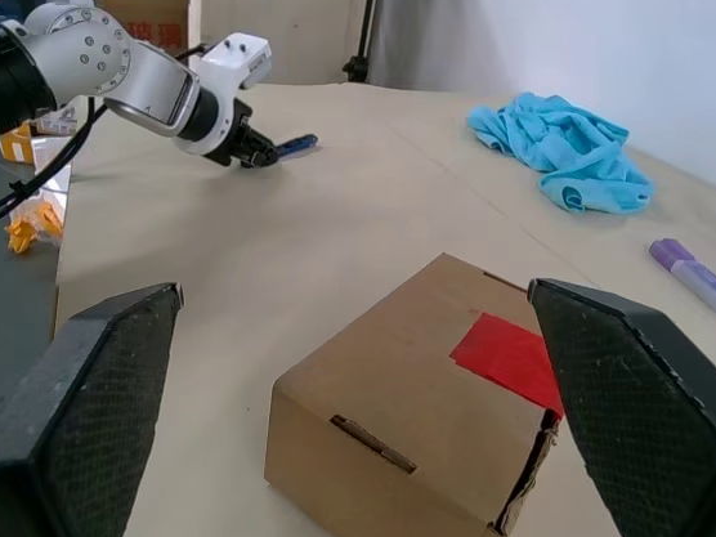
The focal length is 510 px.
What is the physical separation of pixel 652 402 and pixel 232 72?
42.6 centimetres

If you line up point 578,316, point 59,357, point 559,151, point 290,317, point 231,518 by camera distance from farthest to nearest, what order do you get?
point 559,151, point 290,317, point 231,518, point 578,316, point 59,357

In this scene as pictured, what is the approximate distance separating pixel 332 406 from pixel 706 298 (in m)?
0.366

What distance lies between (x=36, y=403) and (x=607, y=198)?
58.2cm

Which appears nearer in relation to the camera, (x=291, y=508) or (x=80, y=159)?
(x=291, y=508)

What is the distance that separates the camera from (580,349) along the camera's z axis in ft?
0.286

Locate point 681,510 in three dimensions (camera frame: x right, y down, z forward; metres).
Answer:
(0.039, 0.030, 0.064)

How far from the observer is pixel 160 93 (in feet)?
1.205

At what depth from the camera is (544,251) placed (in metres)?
0.452

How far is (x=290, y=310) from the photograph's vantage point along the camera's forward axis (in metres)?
0.324

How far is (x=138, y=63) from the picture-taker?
13.83 inches

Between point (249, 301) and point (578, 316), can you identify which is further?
point (249, 301)

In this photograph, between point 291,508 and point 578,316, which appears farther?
point 291,508

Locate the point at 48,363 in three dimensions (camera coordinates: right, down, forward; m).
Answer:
(-0.039, 0.012, 0.063)

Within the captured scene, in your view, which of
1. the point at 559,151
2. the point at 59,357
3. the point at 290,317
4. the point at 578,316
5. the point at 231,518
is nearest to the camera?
the point at 59,357

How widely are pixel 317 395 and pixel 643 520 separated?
13.5 centimetres

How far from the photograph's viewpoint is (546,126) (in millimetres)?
673

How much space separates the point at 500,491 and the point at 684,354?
11.5 centimetres

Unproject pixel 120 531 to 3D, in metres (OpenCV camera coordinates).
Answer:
(-0.034, 0.038, 0.072)

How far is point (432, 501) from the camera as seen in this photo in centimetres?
16.6

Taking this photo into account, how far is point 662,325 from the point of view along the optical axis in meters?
0.075

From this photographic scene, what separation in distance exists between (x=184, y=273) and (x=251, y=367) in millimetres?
102

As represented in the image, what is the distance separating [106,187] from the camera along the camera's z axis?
0.420m
